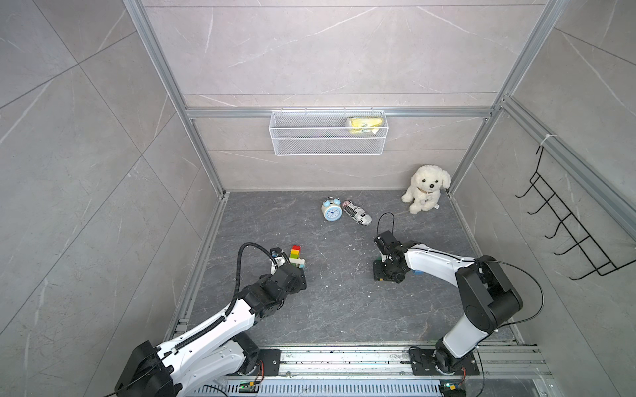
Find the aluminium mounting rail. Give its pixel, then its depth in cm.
(380, 363), 76.2 cm
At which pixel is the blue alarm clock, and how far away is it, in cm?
(332, 209), 106.5 cm
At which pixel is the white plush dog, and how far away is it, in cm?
(423, 192), 106.0 cm
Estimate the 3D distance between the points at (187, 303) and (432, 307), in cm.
89.5
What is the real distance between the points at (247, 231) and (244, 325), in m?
0.594
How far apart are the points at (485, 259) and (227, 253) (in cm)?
90.0
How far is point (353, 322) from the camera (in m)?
0.831
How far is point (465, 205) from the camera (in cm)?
118.2
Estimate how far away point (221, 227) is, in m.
1.093
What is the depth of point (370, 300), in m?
0.876
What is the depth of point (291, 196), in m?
1.215
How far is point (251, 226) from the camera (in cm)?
109.3
